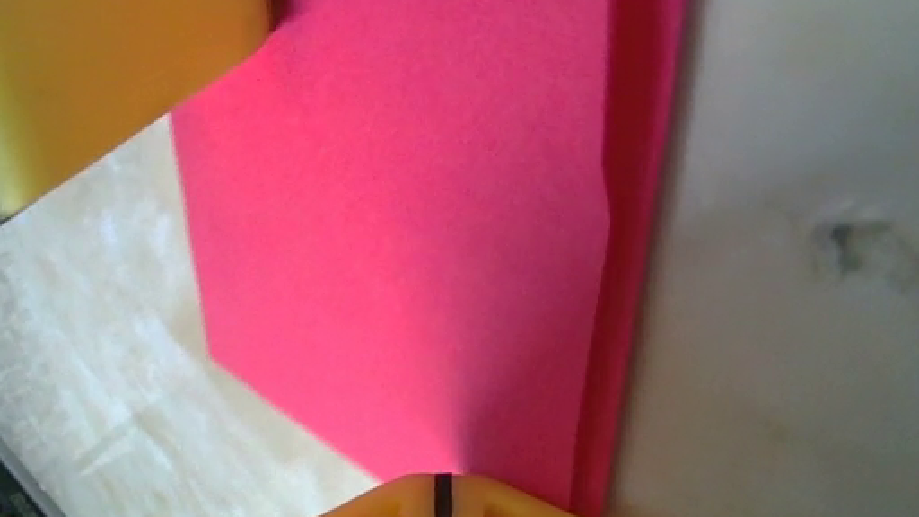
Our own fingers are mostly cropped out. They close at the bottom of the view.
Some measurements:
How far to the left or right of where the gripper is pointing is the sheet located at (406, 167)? 0.5 centimetres left
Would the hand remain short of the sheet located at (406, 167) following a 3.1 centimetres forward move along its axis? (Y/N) N
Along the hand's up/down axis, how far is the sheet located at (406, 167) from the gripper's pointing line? 4.3 centimetres up
